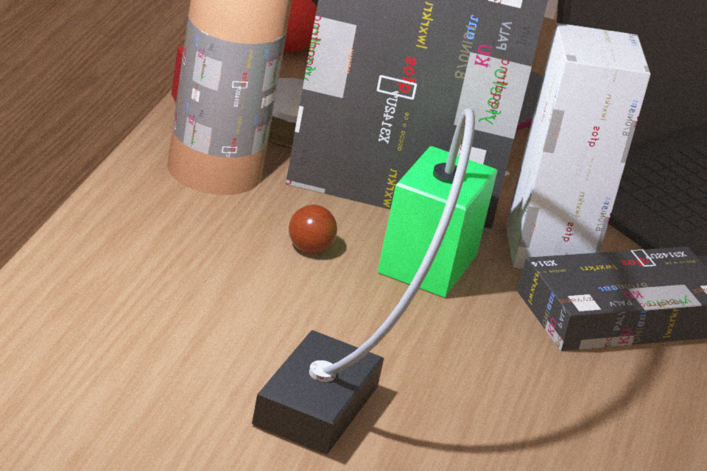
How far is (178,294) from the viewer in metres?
1.641

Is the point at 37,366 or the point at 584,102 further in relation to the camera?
the point at 584,102

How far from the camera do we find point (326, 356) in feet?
5.070

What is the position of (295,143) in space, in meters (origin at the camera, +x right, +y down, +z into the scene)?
(-0.053, -0.084, 1.798)

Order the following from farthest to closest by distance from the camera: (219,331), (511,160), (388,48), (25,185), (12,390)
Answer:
(25,185), (511,160), (388,48), (219,331), (12,390)

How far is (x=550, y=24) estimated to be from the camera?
2.220m

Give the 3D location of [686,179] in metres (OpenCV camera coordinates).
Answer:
(0.327, -0.055, 1.936)

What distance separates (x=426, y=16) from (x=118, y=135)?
1779 millimetres

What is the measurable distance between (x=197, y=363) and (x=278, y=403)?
0.104 meters

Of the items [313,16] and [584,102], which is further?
[313,16]

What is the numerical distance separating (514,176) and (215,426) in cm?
52.7

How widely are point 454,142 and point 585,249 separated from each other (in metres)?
0.180

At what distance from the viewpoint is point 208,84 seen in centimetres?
173.0

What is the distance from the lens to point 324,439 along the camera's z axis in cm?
148.6

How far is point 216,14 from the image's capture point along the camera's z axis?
1695 mm

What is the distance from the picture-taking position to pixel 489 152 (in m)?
1.768

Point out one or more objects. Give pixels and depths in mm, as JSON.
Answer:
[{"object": "box", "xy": [617, 296], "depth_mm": 1684}]

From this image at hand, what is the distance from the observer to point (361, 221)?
1.789 m
